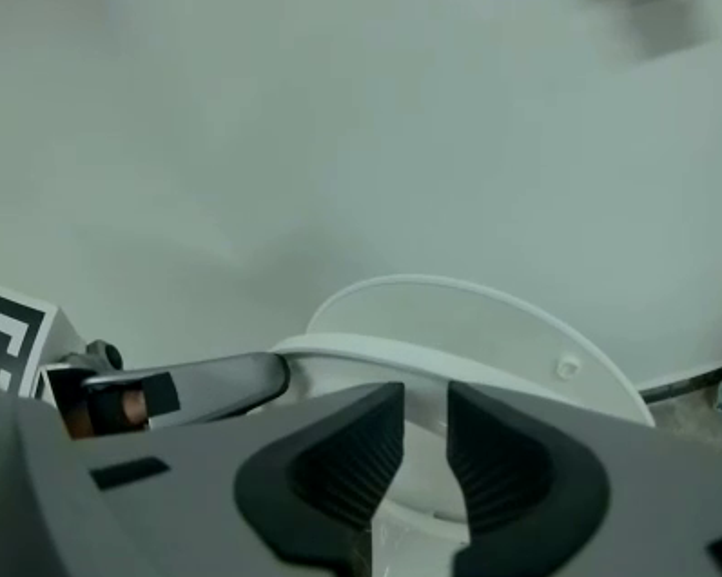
[request] How far off is the seat seen at <470, 316> from whoever took this picture? [inches] Return JSON.
[reply] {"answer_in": 6.6}
[request] Estimate the camera's range to pixel <285, 93>. [inches] Return JSON.
[reply] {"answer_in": 17.0}
[request] So which is further, pixel <521, 274> or pixel <392, 107>? Return JSON.
[reply] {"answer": "pixel <521, 274>"}
[request] What is the true 3D distance from pixel <392, 107> to the seat seen at <470, 316>? [inches] Return JSON.
[reply] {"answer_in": 14.3}
[request] Pixel <512, 57> is how far from the camera? [inches] Return JSON.
[reply] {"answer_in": 9.7}
[request] Give me the range from the camera to pixel <494, 318>. [inches] Return JSON.
[reply] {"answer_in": 6.2}
[request] which of pixel <470, 93> and pixel <409, 100> does the camera see from farther away
Return JSON.
[reply] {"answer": "pixel <409, 100>"}
